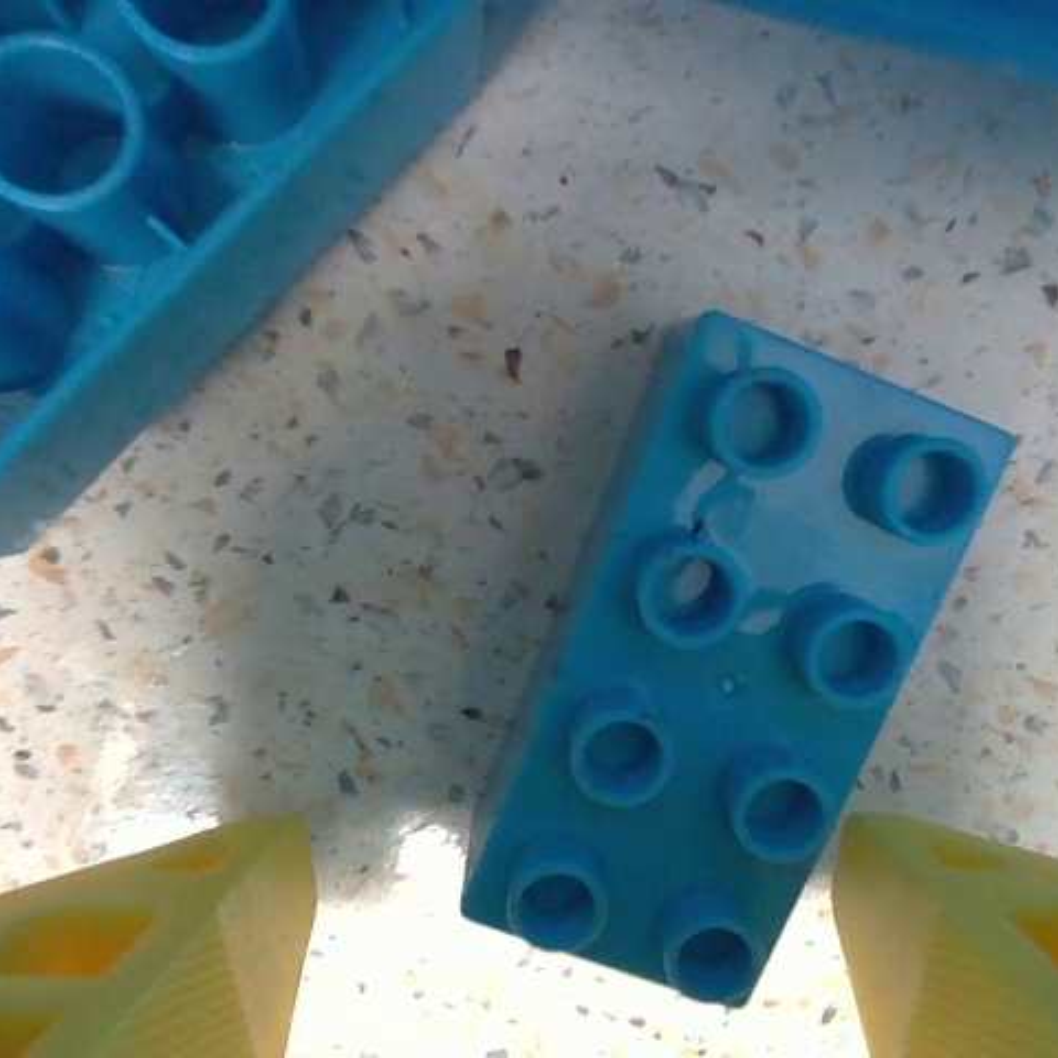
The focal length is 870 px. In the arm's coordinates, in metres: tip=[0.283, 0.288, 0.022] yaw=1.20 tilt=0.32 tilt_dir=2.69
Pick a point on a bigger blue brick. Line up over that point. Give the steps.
Bigger blue brick: at (73, 243)
Going straight down, the gripper lands at: (573, 858)
Gap right in the picture ~ -0.042 m
Gap up in the picture ~ 0.062 m
Picture right, in the arm's axes = (cos(yaw), sin(yaw)) = (cos(1.20), sin(1.20)) = (0.362, 0.932)
Picture up, in the arm's axes = (-sin(yaw), cos(yaw)) = (-0.932, 0.362)
Move = gap right * picture right + gap up * picture up = -0.042 * (0.362, 0.932) + 0.062 * (-0.932, 0.362) = (-0.073, -0.017) m
Target = tip + move = (0.283, 0.288) + (-0.073, -0.017) = (0.210, 0.271) m
Distance to move = sqrt((-0.073)**2 + (-0.017)**2) = 0.075 m
Lined up to begin with (within 0.02 m)? 0.075 >= 0.02, so no
